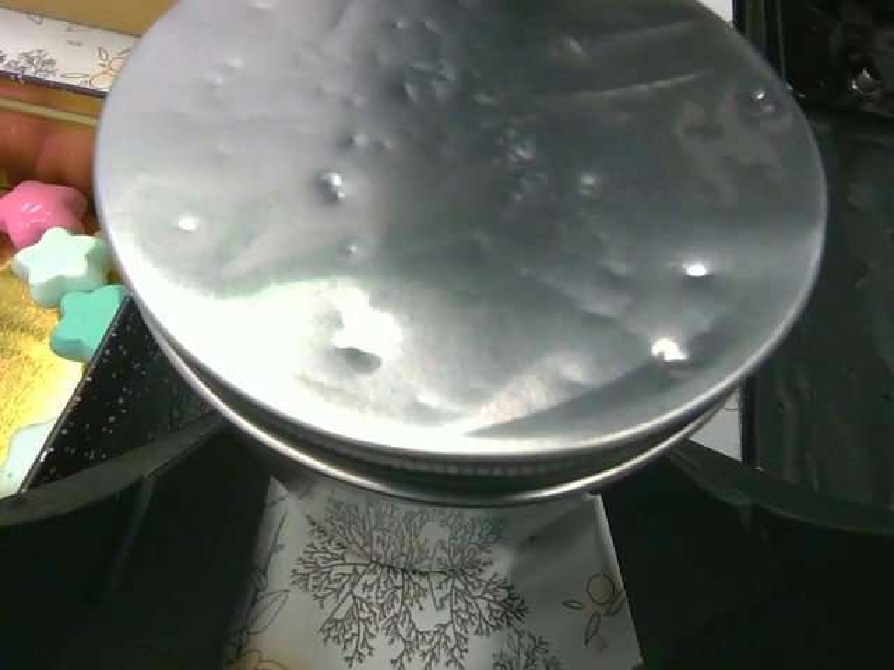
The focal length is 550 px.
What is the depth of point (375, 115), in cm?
6.6
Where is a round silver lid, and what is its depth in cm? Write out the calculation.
Pixel: (461, 229)
Endpoints: (105, 230), (823, 230)
Apparent span = 823 − 105 = 718 px
Real span ≈ 7.6 cm
Depth = focal length × real span / apparent span = 550 × 7.6 / 718 = 5.8 cm
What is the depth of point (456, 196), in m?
0.061
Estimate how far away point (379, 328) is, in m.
0.054
